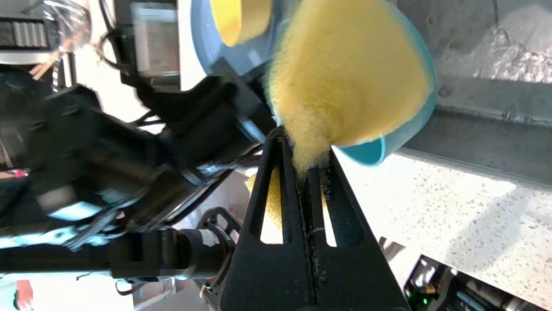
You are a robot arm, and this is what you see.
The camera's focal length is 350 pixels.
**How far into the scene is pixel 217,139, counting from the camera?**
257 mm.

**Which of pixel 181,141 and pixel 404,169 is at the greater distance from the camera?**
Pixel 404,169.

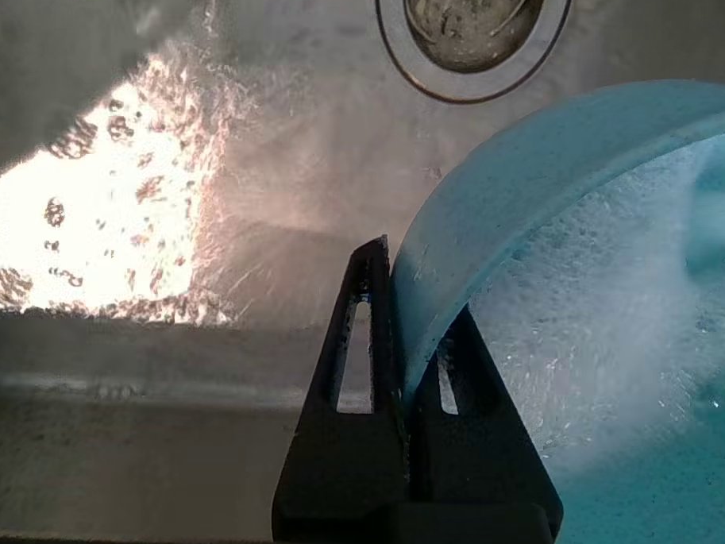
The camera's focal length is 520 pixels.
**How far into the scene is pixel 232,233, counting from the camera?**
288 mm.

**Which of pixel 296,359 and pixel 250,88 is at the greater distance from the camera?**
Pixel 296,359.

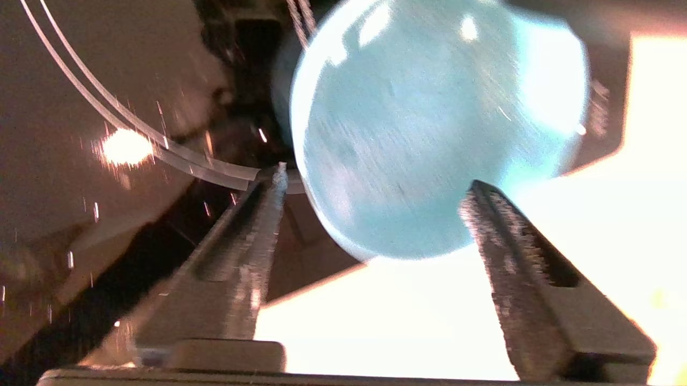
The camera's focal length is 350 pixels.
**How far into the scene is pixel 60,223, counting from the camera?**
169 mm.

